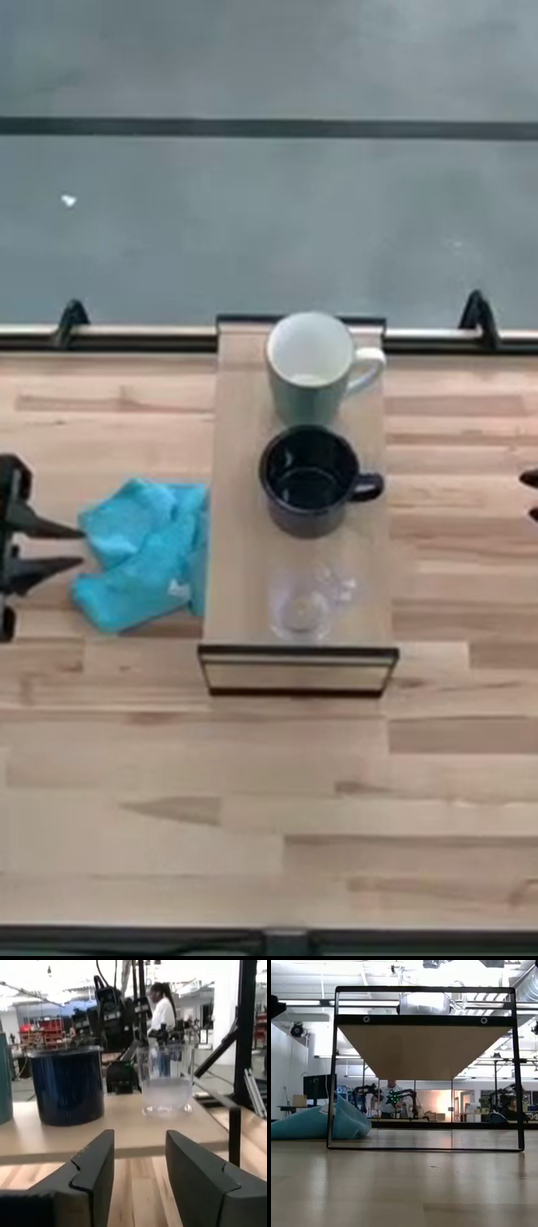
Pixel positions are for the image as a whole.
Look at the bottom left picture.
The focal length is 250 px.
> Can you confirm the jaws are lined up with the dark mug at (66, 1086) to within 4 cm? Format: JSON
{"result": false}
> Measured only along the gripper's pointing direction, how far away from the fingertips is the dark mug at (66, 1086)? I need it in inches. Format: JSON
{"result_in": 6.8}
